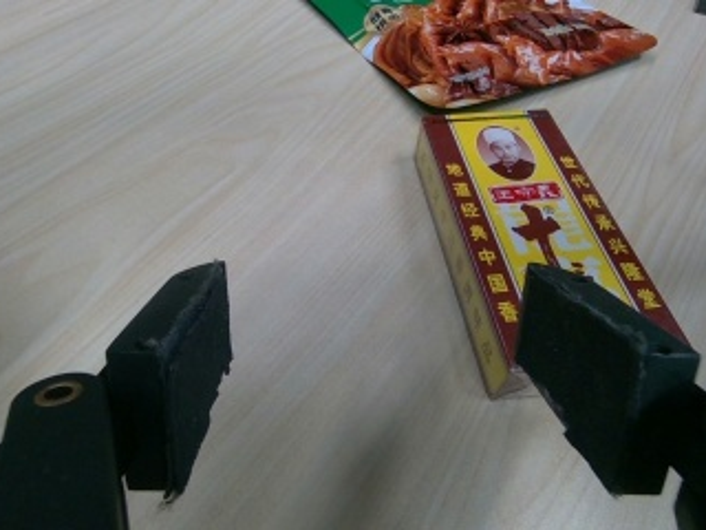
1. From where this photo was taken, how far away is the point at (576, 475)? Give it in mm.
The camera is 148 mm from the point at (576, 475).
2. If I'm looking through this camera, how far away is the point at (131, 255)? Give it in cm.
Roughly 18.7 cm.
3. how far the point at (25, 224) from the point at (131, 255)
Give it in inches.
Estimated: 2.0 in.
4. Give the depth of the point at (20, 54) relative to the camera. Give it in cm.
Looks like 26.5 cm.
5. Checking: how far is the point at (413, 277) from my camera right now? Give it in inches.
It's roughly 7.4 in from the lens.
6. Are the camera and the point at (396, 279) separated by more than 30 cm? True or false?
false
